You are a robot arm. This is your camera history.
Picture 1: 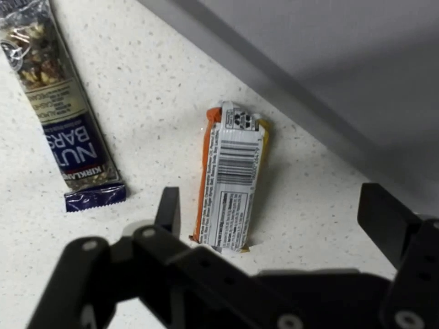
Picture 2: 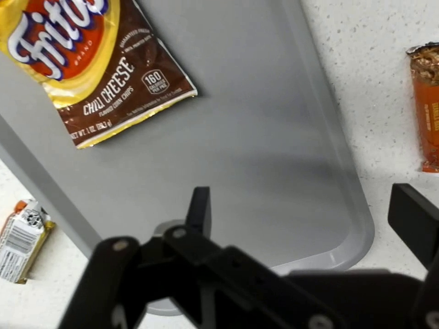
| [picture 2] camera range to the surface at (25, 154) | 33.9 centimeters |
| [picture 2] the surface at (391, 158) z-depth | 31.0 centimeters |
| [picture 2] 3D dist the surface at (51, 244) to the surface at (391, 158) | 38.8 centimeters |
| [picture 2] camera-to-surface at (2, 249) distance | 38.0 centimeters |
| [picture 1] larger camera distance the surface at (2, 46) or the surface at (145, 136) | The surface at (145, 136) |
